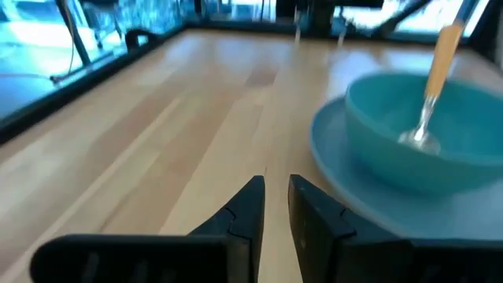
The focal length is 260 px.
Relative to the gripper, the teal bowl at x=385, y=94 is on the right.
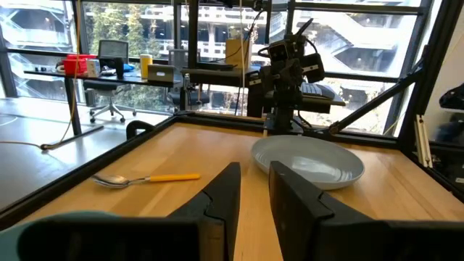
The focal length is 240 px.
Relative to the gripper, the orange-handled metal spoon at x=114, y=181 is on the left.
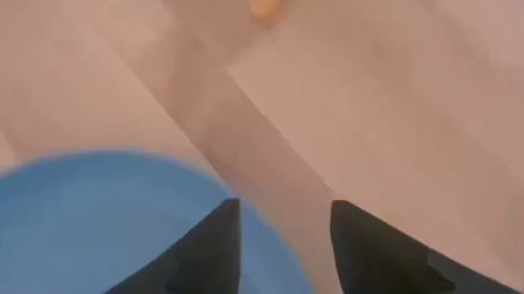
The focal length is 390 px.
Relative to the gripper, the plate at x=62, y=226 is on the left.
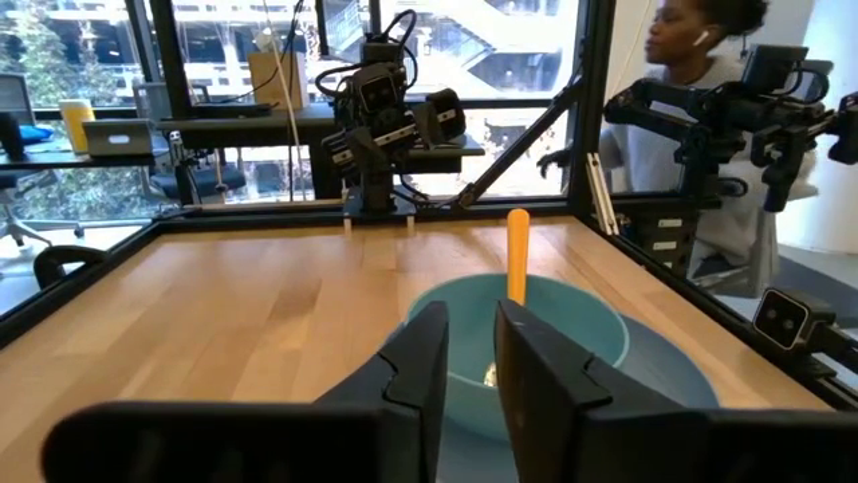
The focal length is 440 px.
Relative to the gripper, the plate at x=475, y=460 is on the right.
